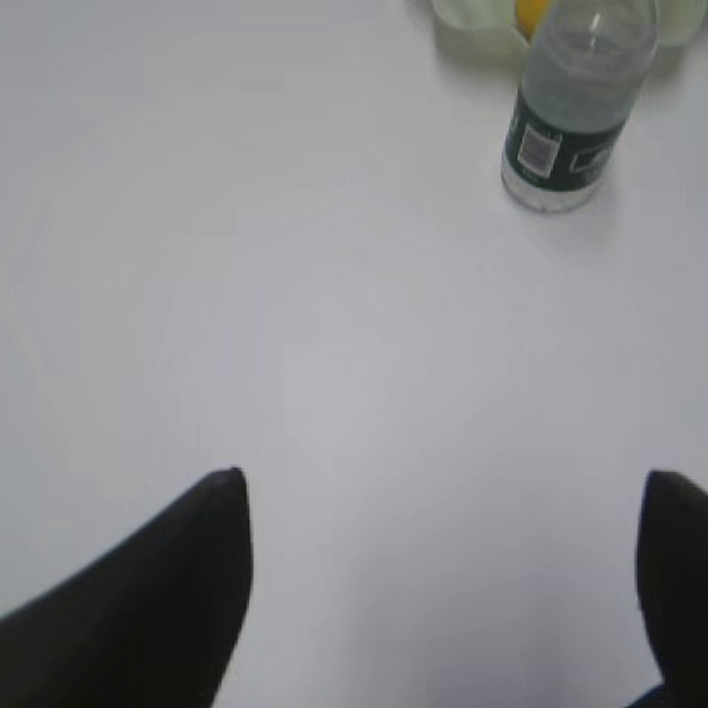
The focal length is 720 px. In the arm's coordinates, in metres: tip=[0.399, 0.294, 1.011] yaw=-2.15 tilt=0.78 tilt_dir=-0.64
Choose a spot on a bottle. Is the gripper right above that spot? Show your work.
Bottle: at (592, 52)
Going straight down, the gripper lands at: (397, 608)
Gap right in the image ≈ 0.076 m
Gap up in the image ≈ 0.225 m
Image right, in the arm's axes = (cos(yaw), sin(yaw)) = (cos(-2.15), sin(-2.15)) = (-0.547, -0.837)
Image up, in the arm's axes = (-sin(yaw), cos(yaw)) = (0.837, -0.547)
Move = gap right × image right + gap up × image up = 0.076 × (-0.547, -0.837) + 0.225 × (0.837, -0.547) = (0.147, -0.187) m
Target = tip + move = (0.399, 0.294) + (0.147, -0.187) = (0.546, 0.107) m
Length of the move = √(0.147² + (-0.187)²) = 0.238 m
Lined up (within 0.02 m)? 0.238 ≥ 0.02, so no
